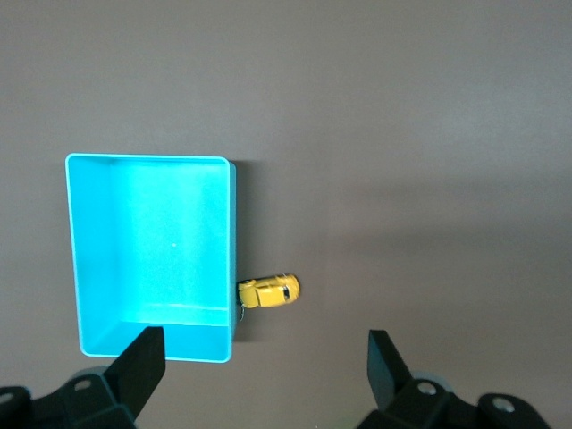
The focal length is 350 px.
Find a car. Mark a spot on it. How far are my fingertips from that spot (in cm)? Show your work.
Where the fingertips would meet: pixel (267, 349), depth ≈ 16.4 cm
Car: pixel (269, 291), depth ≈ 59.3 cm
Forward = object depth - fingertip depth = 59.3 - 16.4 = 42.9 cm
Right of the fingertips ≈ -2.3 cm
Down from the fingertips ≈ 6.3 cm
Distance = √(forward² + right² + down²) = √(42.9² + (-2.3)² + 6.3²) = 43.4 cm
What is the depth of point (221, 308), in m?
0.636
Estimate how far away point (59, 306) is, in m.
0.643
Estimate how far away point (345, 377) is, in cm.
65.2
